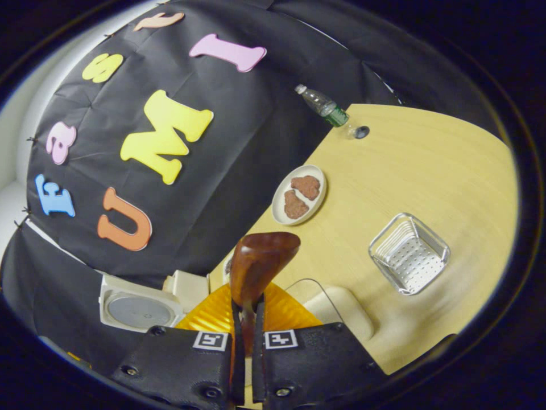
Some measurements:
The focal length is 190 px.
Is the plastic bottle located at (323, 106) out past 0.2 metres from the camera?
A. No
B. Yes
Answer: B
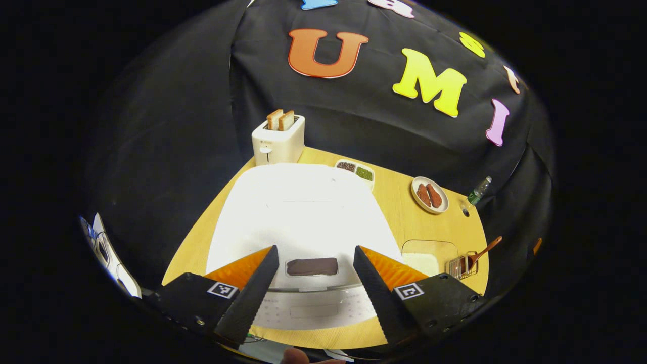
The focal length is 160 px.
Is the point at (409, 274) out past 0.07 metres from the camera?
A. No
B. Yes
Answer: B
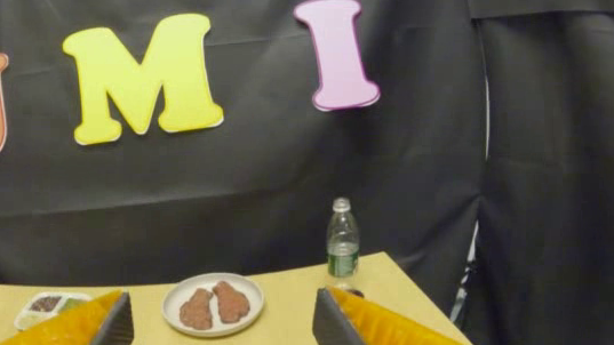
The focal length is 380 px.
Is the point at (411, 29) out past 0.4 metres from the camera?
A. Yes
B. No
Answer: A
